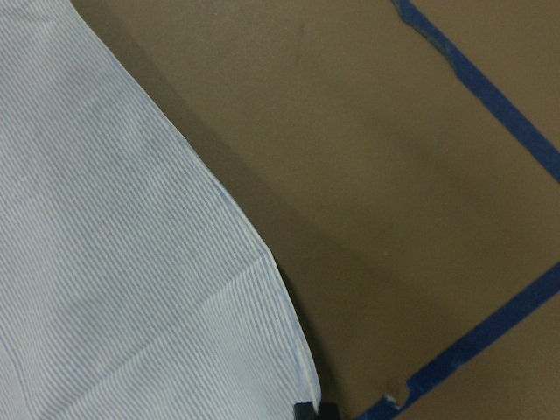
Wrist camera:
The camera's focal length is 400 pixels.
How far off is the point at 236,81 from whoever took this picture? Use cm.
22.0 cm
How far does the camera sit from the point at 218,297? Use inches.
8.1 in
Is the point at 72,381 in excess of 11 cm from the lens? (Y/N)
Y
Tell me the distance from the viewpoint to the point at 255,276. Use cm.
20.2 cm
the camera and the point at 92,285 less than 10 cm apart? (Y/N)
N
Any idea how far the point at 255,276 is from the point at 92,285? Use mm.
90 mm
